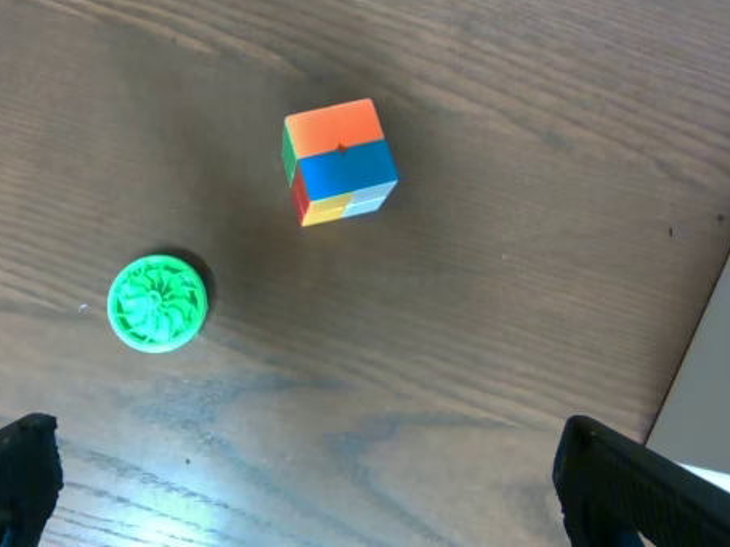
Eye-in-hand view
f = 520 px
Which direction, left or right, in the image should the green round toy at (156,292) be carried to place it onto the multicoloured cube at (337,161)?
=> right
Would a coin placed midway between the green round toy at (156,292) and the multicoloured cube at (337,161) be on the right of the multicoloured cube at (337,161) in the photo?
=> no
